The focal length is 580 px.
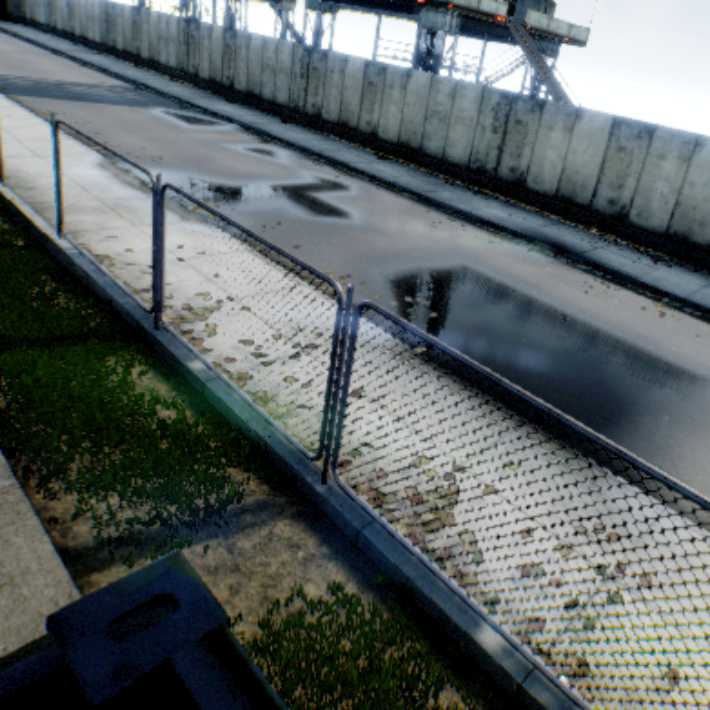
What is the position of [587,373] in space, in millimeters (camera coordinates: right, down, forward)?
(3857, 289, 9338)

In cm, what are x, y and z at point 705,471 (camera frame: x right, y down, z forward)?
(463, 153, 741)

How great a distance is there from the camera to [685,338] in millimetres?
11042

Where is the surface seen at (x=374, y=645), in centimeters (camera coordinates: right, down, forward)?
(19, 222, 489)

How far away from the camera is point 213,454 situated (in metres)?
6.58

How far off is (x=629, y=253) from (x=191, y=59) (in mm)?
27333

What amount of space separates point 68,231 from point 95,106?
15.3 m

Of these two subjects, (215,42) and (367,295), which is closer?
(367,295)

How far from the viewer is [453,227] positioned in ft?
51.3

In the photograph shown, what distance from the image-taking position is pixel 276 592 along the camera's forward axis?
5368 mm

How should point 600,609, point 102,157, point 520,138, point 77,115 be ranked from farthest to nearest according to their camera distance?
point 77,115 > point 520,138 > point 102,157 > point 600,609

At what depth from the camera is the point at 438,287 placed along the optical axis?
1172 cm

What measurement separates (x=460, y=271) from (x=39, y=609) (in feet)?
32.2

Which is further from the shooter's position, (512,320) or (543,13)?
(543,13)

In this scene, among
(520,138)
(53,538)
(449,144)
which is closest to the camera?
(53,538)

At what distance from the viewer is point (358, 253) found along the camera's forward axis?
12872 mm

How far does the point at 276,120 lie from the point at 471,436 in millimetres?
22730

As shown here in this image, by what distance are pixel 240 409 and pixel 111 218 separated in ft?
22.9

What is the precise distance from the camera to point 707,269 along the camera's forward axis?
14.6 m

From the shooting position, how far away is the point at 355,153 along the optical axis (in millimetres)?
21967

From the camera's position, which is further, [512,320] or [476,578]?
[512,320]

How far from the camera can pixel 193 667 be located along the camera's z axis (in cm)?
136

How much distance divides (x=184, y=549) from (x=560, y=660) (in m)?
3.32
